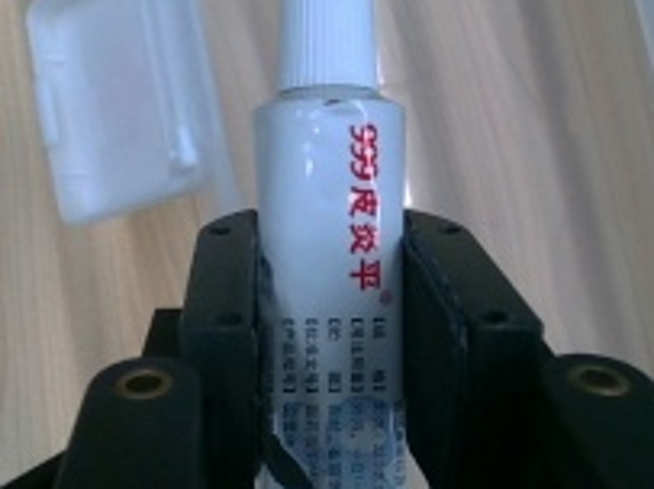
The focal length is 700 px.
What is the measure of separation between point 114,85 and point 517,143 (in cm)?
18.1

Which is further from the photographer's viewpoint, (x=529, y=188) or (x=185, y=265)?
(x=529, y=188)

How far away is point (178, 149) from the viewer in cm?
16.5

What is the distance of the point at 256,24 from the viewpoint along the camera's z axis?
274 mm

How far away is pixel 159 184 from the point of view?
17.2 centimetres

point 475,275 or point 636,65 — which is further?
point 636,65

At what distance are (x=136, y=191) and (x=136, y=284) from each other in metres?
0.084

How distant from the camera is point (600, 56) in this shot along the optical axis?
12.37 inches

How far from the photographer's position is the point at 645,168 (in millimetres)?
315

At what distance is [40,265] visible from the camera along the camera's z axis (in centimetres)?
24.4

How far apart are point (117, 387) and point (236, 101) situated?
8.31 inches

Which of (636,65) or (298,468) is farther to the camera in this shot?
(636,65)

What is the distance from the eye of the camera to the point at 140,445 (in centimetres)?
6.2

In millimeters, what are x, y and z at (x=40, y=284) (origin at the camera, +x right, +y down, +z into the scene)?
(-103, 14, 243)

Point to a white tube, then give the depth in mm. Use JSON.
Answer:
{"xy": [323, 175], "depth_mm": 94}

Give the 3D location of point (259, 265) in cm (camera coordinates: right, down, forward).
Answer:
(-1.0, 0.3, 9.8)

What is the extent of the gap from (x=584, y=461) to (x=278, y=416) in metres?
0.041

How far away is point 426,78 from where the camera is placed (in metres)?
0.291
